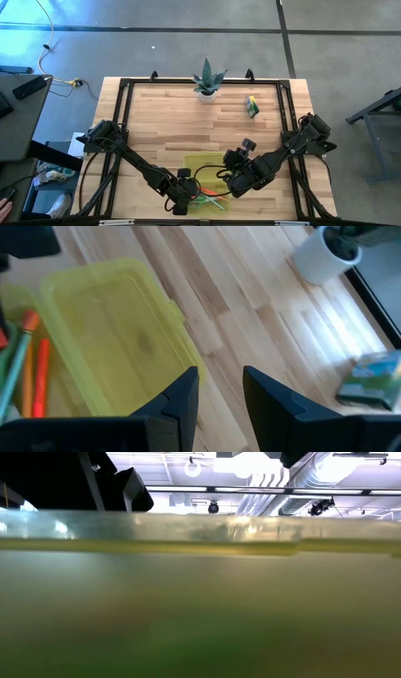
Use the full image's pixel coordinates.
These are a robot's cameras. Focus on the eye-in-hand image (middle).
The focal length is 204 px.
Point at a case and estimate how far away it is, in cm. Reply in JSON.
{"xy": [119, 333], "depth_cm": 29.1}
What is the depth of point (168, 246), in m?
0.358
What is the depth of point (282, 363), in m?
0.355
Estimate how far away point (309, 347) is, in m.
0.383
